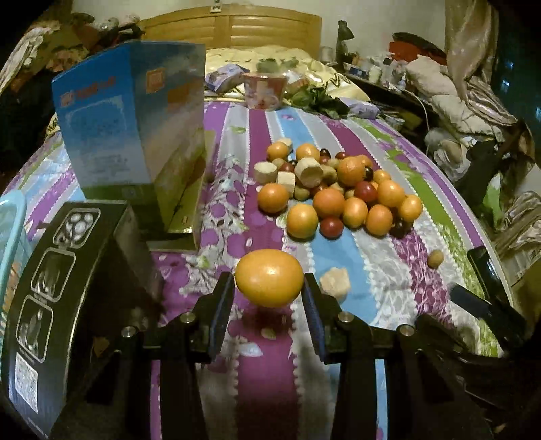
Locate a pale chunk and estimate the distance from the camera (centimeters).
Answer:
(334, 283), 17.2 centimeters

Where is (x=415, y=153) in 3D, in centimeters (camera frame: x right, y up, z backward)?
(38.6, 19.3, -43.2)

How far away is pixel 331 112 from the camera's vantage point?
0.53m

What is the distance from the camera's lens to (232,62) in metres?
0.81

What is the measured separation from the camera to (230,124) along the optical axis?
1.390ft

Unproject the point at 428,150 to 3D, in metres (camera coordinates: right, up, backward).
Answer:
(1.114, 0.530, -1.083)

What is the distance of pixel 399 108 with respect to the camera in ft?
3.32

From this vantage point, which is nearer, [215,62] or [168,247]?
[168,247]

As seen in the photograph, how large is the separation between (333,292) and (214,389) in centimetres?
12.6

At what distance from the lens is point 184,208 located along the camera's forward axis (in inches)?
7.61

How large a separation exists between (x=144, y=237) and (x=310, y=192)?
206mm

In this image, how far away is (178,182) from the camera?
0.19 metres

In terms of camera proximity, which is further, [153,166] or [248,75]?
[248,75]

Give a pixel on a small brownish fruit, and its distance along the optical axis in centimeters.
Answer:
[435,259], 20.7 centimeters

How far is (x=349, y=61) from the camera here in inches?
45.68

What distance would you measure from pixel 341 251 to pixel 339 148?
259mm

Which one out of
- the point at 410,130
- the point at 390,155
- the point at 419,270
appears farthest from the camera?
the point at 410,130

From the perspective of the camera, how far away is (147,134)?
11.4 cm

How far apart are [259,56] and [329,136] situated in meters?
0.94

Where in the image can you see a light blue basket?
[13, 230]

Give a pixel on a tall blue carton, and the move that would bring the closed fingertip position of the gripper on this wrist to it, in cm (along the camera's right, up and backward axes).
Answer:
(135,125), offset (-8.5, 9.8, 3.1)

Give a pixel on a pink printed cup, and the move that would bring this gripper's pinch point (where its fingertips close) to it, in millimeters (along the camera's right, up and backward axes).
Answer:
(265,91), offset (-11, 393, -340)

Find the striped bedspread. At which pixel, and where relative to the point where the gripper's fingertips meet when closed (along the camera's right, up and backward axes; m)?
(388,288), offset (0.127, -0.032, -0.060)
